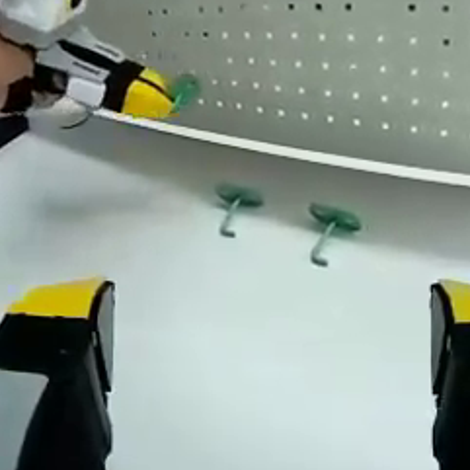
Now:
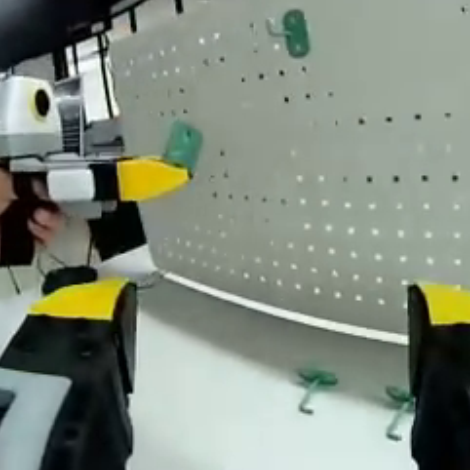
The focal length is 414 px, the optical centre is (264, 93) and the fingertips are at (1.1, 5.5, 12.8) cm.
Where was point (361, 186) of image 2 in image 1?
[283, 12]
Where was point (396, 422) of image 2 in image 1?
[321, 245]
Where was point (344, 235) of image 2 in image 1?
[265, 62]
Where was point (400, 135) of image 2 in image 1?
out of view
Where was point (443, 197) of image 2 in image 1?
[368, 28]
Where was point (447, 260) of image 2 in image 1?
[374, 95]
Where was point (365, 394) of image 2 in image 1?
[289, 217]
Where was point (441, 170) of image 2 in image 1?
[366, 0]
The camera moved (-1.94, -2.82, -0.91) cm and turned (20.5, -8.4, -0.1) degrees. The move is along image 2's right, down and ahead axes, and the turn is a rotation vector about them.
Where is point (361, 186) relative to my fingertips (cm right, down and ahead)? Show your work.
Match in image 1: (283, 12)
Lens distortion: too large to triangulate
Depth by eye: about 35.7 cm
Right of the camera: about 8.7 cm
Down from the camera: about 8.3 cm
Offset = (right, down, depth) - fingertips = (8.7, 8.3, 35.7) - (1.1, 5.5, 12.8) = (7.6, 2.8, 22.9) cm
Between the fingers? no
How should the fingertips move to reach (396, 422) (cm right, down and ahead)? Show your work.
Match in image 1: (321, 245)
Lens distortion: too large to triangulate
Depth by eye: about 23.5 cm
Right of the camera: about 10.3 cm
Down from the camera: about 25.8 cm
Offset = (right, down, depth) - fingertips = (10.3, 25.8, 23.5) - (1.1, 5.5, 12.8) = (9.2, 20.3, 10.7) cm
Between the fingers? no
